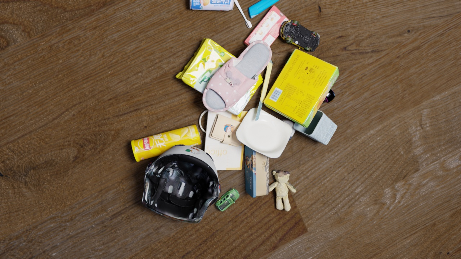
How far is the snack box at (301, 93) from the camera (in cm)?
107.4
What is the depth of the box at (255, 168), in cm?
112.1
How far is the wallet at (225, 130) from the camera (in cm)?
108.8
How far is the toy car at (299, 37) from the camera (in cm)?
109.5
